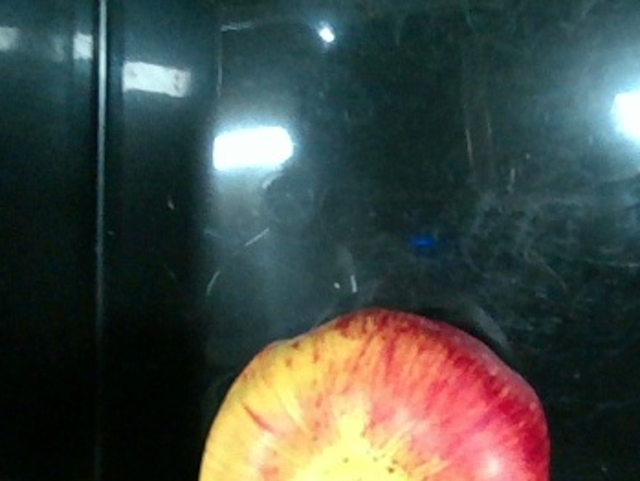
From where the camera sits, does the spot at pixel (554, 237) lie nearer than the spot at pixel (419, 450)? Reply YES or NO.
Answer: NO
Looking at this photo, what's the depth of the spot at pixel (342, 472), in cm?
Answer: 11.9 cm
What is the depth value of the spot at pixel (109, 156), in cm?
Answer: 19.1 cm
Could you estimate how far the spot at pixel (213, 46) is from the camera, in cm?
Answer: 18.7 cm
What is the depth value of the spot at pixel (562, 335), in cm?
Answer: 17.1 cm
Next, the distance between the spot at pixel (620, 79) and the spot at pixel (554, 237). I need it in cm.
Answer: 4.2 cm
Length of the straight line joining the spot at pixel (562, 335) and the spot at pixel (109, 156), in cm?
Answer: 12.3 cm
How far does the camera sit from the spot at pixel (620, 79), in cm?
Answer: 16.9 cm
